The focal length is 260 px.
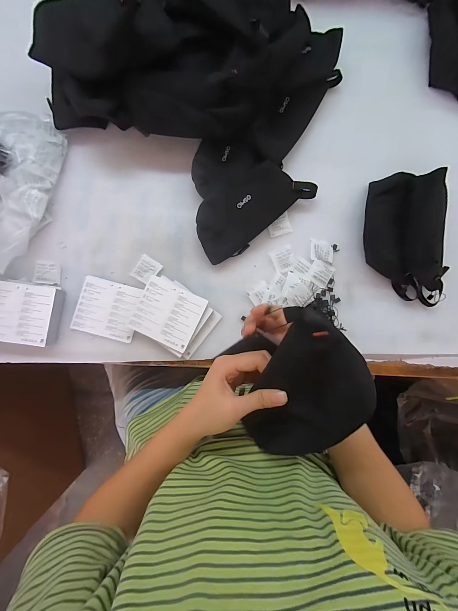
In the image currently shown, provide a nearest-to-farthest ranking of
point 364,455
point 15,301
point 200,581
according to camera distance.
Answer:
point 200,581 < point 364,455 < point 15,301

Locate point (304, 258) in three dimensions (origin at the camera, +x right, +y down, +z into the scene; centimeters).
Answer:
(12.9, -8.0, 44.7)

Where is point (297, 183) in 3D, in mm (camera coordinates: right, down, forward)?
(113, -202, 433)

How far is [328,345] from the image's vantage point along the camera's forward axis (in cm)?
21.5

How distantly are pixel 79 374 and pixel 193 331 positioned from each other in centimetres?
98.1

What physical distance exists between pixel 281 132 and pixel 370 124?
0.170 metres

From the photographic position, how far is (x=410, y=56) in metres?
0.487

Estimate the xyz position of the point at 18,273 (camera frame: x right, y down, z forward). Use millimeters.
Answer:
(-342, -53, 424)

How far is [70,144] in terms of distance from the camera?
1.457 ft

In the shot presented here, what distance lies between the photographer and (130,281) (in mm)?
434

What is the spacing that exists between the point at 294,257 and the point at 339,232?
9.1 centimetres

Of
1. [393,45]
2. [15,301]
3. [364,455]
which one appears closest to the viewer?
[364,455]

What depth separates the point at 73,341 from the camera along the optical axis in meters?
0.422

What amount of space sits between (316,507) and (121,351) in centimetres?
33.2

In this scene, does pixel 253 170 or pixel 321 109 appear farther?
pixel 321 109

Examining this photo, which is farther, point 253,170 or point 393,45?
point 393,45

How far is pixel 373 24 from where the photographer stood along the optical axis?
497 millimetres

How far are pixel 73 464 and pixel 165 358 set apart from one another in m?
1.019

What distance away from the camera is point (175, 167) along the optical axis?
0.458 meters

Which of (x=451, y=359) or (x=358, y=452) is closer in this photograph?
(x=358, y=452)

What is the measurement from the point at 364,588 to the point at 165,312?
1.152ft

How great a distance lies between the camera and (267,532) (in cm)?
22.4

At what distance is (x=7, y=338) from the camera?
0.396 m
